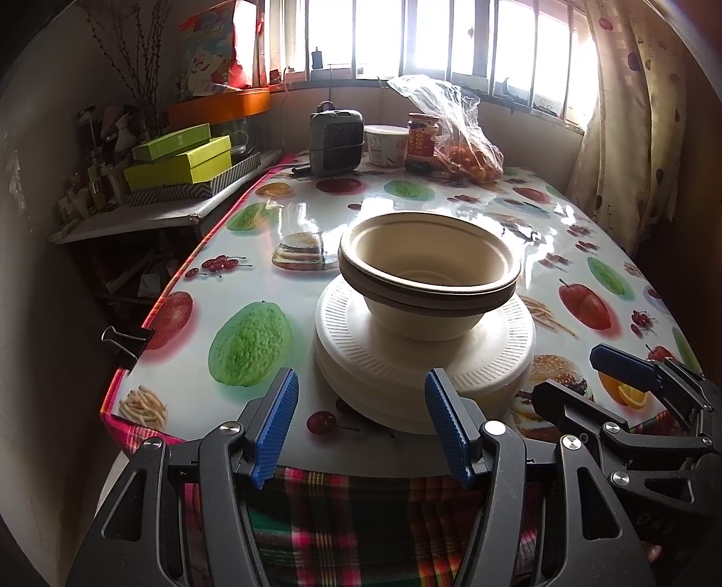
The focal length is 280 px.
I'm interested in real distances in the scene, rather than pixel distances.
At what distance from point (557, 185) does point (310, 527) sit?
1089 mm

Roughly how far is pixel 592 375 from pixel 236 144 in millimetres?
850

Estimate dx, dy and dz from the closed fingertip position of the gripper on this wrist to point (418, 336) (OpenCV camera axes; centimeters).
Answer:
(4.1, -1.2, 5.4)

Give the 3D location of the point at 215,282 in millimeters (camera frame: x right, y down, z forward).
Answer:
(-157, -22, 275)

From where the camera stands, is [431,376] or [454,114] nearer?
[431,376]

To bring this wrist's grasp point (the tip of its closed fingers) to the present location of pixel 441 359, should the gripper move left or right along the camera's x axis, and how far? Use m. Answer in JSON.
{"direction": "right", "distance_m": 0.057}

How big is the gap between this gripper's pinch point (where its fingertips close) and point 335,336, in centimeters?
6.5

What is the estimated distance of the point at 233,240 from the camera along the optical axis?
1.103 ft

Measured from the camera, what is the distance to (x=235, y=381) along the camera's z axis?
192mm

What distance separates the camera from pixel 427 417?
0.15 metres

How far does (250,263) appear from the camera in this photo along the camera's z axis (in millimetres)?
299

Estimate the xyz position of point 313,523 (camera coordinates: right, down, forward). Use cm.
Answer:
(-2.9, 13.9, 13.3)

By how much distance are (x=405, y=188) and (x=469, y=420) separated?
466 mm

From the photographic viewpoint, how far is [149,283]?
63.0 cm

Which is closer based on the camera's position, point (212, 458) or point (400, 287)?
point (212, 458)

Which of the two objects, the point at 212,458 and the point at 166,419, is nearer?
the point at 212,458

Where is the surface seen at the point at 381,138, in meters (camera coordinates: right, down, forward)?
(0.048, -0.360, 0.530)

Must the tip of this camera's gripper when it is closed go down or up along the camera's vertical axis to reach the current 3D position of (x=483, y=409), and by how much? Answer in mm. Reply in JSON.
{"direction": "down", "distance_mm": 29}

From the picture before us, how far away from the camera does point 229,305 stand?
25.1 cm

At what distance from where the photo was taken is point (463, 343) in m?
0.19

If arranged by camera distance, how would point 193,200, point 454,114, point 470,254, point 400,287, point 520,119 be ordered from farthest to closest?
point 520,119 → point 454,114 → point 193,200 → point 470,254 → point 400,287

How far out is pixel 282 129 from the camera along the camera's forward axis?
28.38 inches

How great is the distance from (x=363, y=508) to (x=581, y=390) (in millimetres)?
201

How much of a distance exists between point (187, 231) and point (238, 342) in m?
0.42

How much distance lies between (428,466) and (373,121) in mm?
858

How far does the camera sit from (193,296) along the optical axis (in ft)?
0.85

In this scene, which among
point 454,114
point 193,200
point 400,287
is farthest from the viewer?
point 454,114
